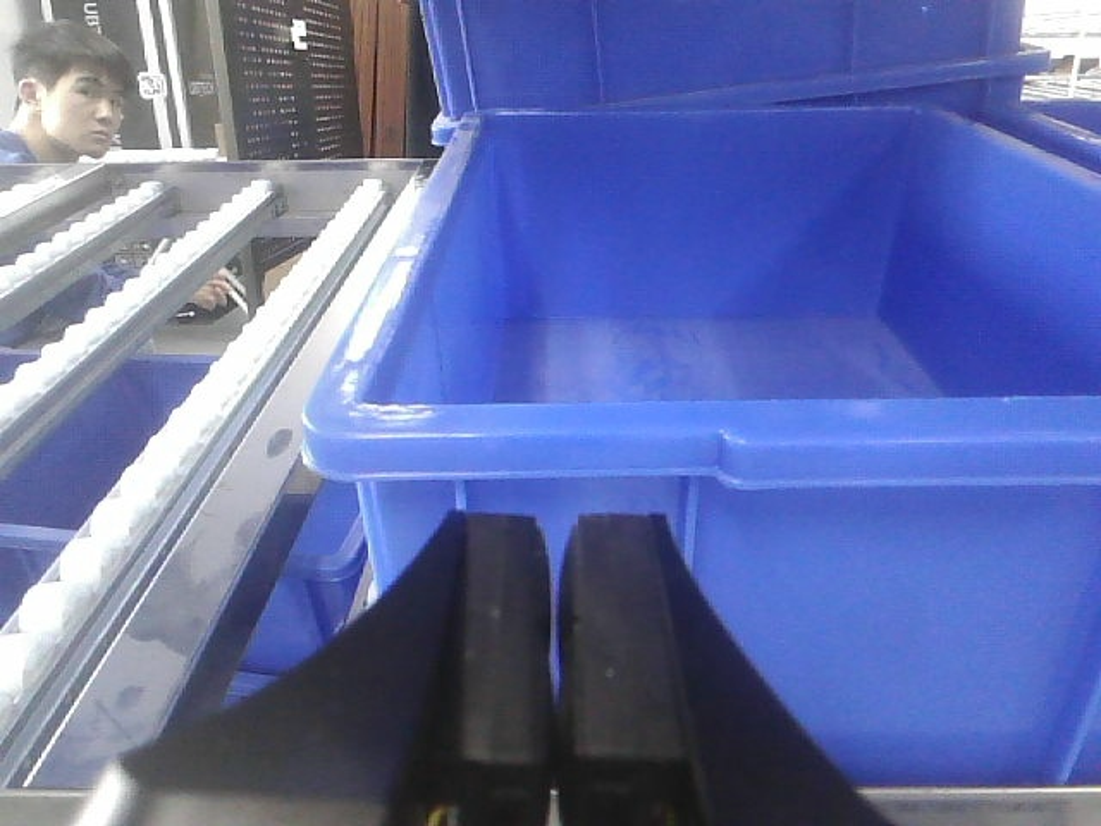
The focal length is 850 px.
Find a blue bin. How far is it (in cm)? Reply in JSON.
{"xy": [503, 52], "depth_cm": 65.9}
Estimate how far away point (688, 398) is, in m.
0.583
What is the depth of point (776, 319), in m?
0.687
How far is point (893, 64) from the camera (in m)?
0.641
